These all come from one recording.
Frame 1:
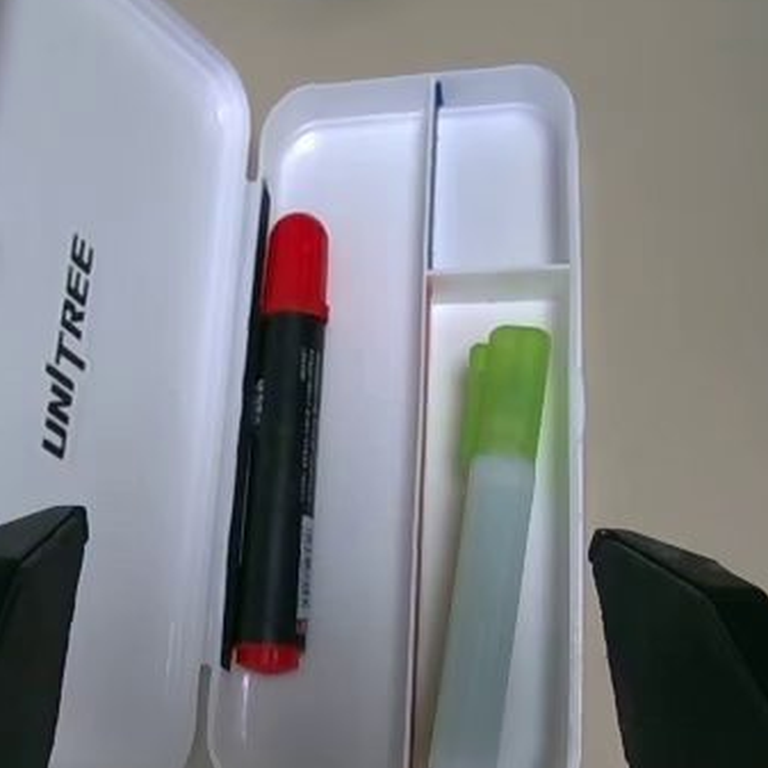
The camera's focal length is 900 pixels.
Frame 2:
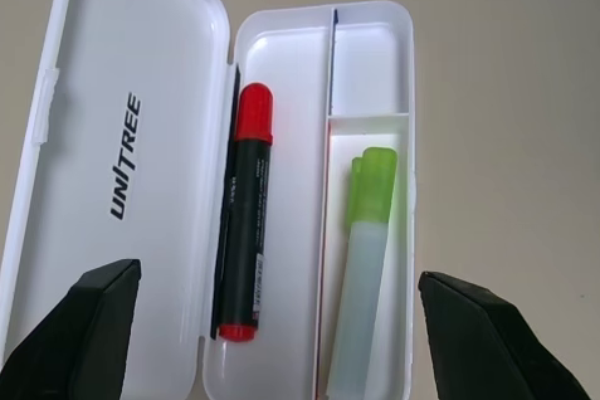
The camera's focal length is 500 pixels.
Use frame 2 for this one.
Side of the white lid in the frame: left.
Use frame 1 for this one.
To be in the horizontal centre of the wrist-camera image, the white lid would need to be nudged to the right.
